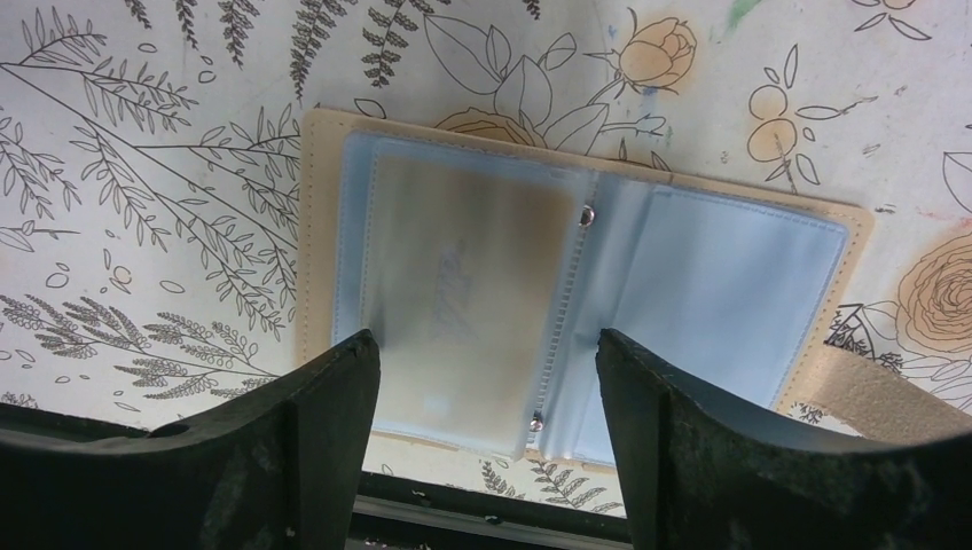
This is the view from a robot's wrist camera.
1. depth from camera for the pale gold card at [467, 234]
Around 0.14 metres.
2. Looking at the pale gold card at [467, 234], how wide is it?
I'd estimate 0.06 metres.
